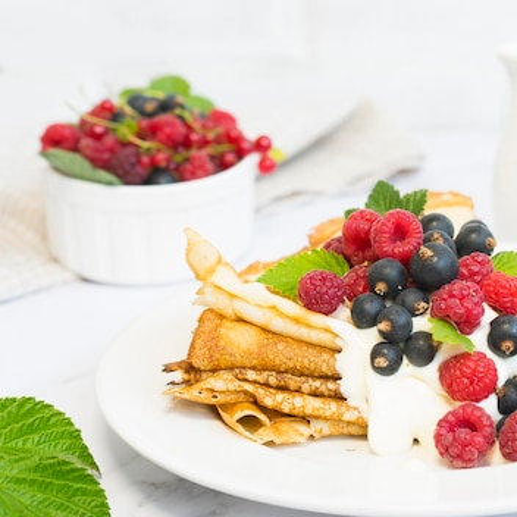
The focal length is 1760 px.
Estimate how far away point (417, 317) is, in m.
0.70
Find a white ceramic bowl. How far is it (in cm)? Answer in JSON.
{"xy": [147, 223], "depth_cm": 86.9}
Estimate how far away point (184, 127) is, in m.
0.89
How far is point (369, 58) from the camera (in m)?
1.24
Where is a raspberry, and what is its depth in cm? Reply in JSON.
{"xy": [464, 435], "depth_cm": 66.8}
